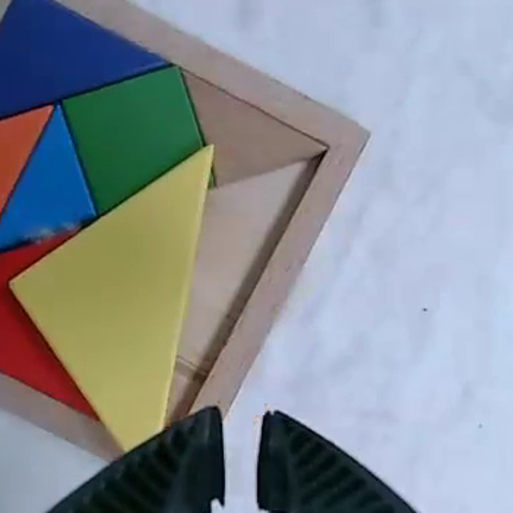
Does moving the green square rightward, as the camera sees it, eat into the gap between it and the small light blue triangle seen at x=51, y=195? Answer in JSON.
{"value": "no"}
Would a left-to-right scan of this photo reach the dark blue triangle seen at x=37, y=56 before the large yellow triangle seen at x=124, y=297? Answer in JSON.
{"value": "yes"}
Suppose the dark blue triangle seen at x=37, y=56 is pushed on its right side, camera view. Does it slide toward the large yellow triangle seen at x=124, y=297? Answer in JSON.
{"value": "no"}
